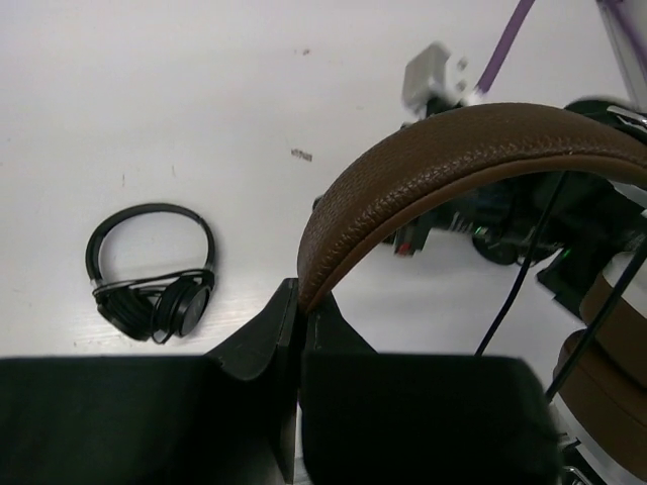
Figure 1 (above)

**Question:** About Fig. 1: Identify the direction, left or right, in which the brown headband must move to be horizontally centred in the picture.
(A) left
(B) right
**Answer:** (A)

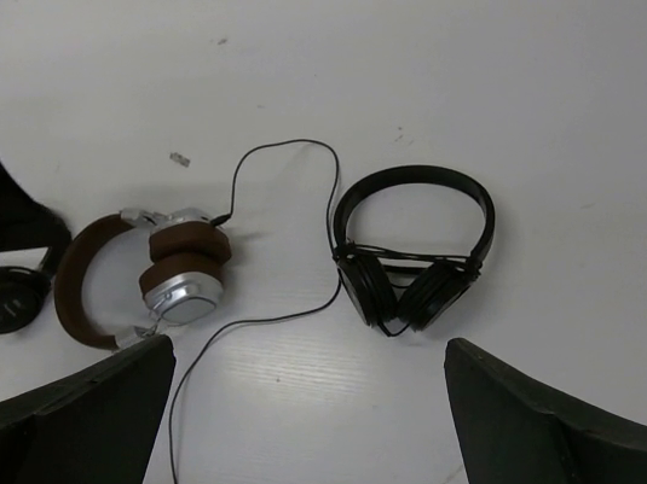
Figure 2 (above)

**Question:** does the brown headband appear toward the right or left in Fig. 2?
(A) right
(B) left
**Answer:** (B)

